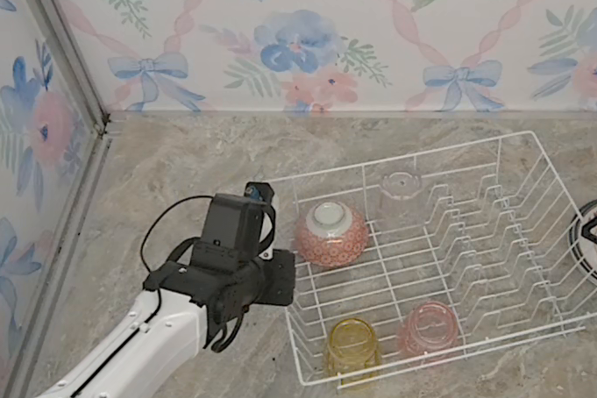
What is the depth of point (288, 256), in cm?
79.2
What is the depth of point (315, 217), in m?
0.99
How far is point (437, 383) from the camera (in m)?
0.91
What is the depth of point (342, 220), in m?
0.99
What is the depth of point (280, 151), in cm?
118.3
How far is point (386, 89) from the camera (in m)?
1.22
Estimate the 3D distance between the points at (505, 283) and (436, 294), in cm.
11.1
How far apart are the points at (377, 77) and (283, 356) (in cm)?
53.5
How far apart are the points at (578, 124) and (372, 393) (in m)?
0.64
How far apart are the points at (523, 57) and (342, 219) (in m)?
0.46
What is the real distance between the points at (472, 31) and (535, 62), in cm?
13.7
